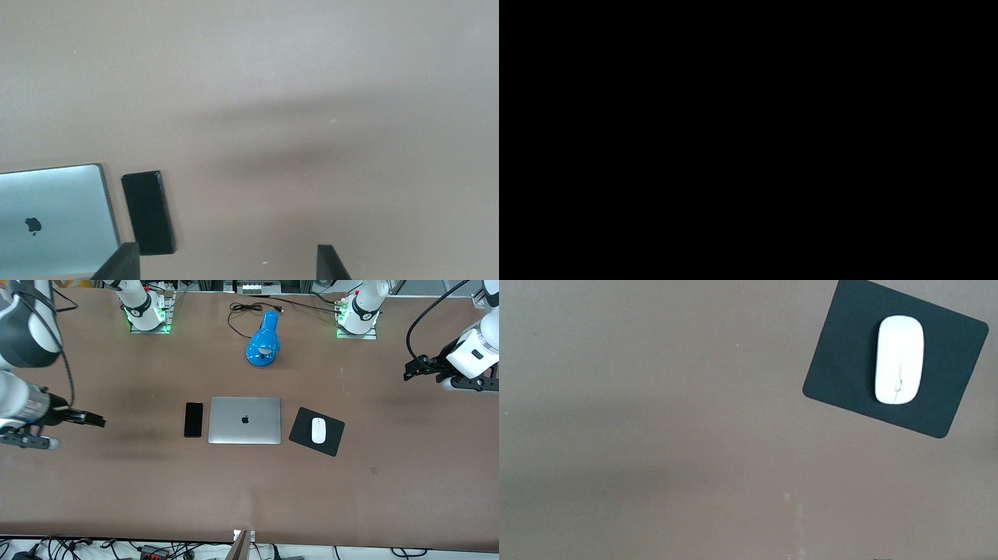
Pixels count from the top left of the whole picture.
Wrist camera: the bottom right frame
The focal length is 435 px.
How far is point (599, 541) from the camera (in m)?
0.590
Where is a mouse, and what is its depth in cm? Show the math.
Location: (901, 361)
Endpoints: (896, 404), (902, 316)
Apparent size = √((902 − 896)² + (404 − 316)²) = 88 px
Physical size ≈ 11.2 cm
Depth = focal length × physical size ÷ apparent size = 435 × 11.2 ÷ 88 = 55.4 cm
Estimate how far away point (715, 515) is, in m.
0.592
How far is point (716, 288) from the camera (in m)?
0.536
